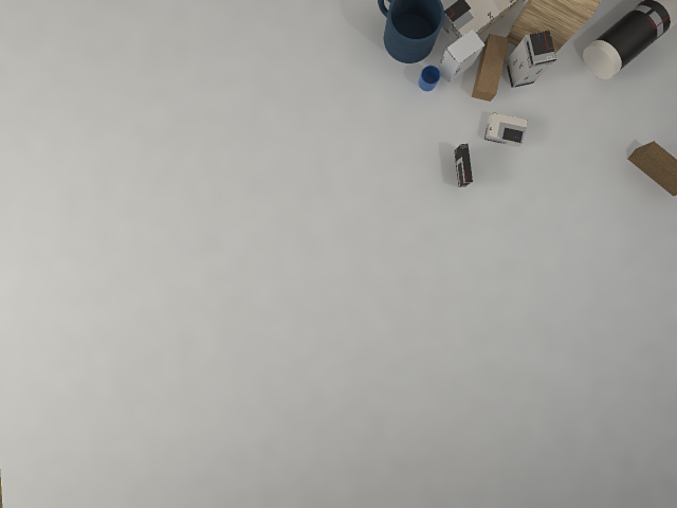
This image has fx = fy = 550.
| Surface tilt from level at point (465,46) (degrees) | 0 |
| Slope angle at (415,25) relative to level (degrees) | 0 |
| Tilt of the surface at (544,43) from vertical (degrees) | 90 |
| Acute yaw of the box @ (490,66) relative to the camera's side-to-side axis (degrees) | 77 |
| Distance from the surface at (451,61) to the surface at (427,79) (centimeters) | 6.1 |
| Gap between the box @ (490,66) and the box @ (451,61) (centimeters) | 1.1 |
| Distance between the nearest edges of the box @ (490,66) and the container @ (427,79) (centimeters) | 6.1 |
